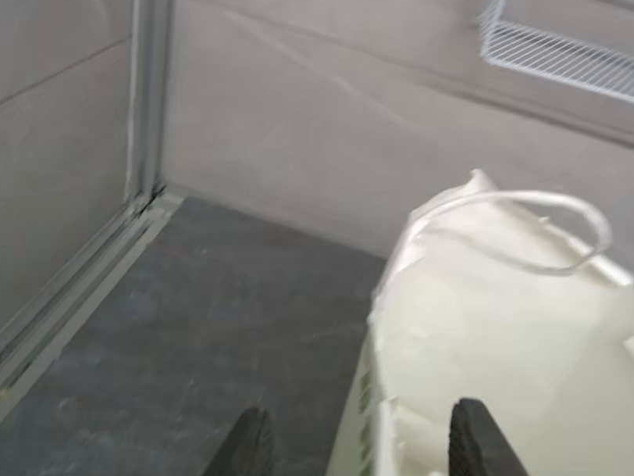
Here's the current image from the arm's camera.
In camera coordinates, pixel 155,344 has a depth of 20.3in.
The actual distance between pixel 466,53 and pixel 317,263 is close to 11.1in.
Pixel 317,263 has a depth from the camera of 25.0in.
From the viewpoint of this photo, pixel 466,53 is 21.2in away.
From the lens, pixel 500,213 is about 12.1in away.
From pixel 457,234 to pixel 500,213 it is 1.1in.
Relative to the camera, pixel 457,234 sits at a depth of 12.5in.
Pixel 69,155 lies at roughly 22.0in from the camera.
